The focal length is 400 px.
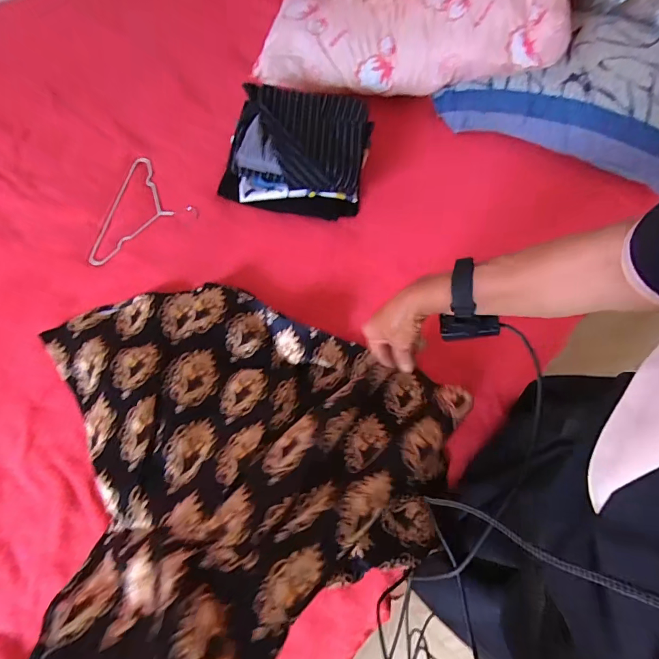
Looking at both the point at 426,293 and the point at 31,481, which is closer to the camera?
the point at 426,293

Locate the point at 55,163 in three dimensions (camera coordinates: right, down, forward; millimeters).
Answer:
(-594, -360, 858)

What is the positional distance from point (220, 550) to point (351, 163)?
77.5cm

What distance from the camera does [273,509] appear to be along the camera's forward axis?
1.550 feet

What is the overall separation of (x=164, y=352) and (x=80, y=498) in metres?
0.259

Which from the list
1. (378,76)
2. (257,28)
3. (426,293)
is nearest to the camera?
(426,293)

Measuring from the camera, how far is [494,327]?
469 mm

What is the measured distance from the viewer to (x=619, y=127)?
32.63 inches

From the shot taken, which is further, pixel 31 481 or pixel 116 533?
pixel 31 481

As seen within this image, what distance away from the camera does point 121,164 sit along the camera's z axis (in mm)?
859

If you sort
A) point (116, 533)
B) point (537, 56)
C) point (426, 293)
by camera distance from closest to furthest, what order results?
point (426, 293), point (116, 533), point (537, 56)

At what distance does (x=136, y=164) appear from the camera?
34.18 inches

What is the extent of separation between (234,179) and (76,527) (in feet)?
2.202

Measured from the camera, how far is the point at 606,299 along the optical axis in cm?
37.2

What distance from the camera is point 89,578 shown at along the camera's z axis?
483 millimetres

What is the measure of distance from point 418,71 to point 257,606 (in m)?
1.025

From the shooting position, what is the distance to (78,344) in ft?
2.319

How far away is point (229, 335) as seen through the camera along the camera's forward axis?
0.686m

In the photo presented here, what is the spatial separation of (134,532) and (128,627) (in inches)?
5.14

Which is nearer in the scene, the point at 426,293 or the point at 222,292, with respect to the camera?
the point at 426,293

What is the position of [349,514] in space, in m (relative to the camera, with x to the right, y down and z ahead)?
(0.024, 0.221, 0.475)

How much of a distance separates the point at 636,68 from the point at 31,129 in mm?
1312

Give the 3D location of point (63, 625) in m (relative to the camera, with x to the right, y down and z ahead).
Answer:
(-0.290, 0.322, 0.430)
